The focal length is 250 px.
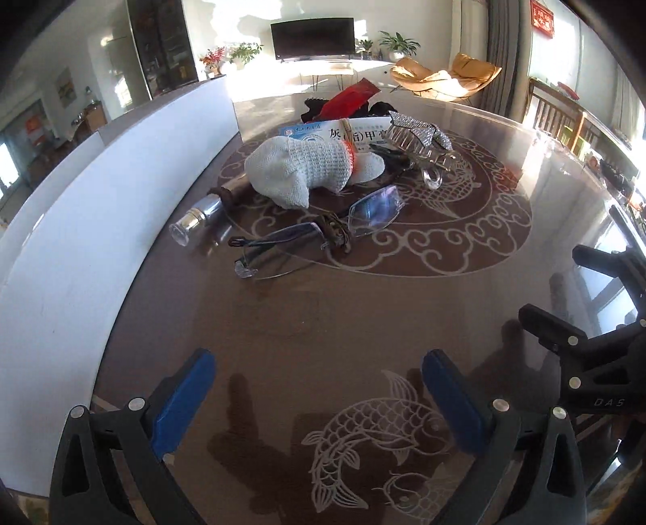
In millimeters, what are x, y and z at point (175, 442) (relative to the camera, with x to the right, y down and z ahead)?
(-49, 57, 62)

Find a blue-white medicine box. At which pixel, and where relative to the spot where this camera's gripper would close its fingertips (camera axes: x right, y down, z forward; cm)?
(340, 134), offset (2.2, -17.3, 7.8)

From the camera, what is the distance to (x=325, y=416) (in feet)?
0.358

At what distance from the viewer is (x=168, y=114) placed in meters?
0.171

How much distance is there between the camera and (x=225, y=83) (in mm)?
252

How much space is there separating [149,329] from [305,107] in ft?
1.419

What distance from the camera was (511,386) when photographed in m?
0.101

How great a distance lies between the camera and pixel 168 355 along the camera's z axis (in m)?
0.132

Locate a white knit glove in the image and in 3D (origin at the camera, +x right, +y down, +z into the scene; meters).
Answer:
(311,170), at (-0.004, -0.081, 0.172)

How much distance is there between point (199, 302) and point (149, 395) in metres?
0.072

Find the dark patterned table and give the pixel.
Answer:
(323, 323)

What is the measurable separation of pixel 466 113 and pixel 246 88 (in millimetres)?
2711

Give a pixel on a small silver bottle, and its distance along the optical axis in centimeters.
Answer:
(198,222), 17.1 centimeters

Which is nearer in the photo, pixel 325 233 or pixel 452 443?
pixel 452 443

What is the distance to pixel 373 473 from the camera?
8.9 centimetres

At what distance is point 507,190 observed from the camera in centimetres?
20.8

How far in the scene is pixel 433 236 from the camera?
0.170 meters

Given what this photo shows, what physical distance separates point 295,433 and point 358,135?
24.3 cm

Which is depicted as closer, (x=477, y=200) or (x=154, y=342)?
(x=154, y=342)

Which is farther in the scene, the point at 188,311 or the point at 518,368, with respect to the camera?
the point at 188,311

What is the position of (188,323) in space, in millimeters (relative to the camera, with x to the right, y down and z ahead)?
(-83, 29, 144)

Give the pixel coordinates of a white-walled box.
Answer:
[101, 194]

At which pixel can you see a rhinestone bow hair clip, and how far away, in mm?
(420, 141), 179 mm
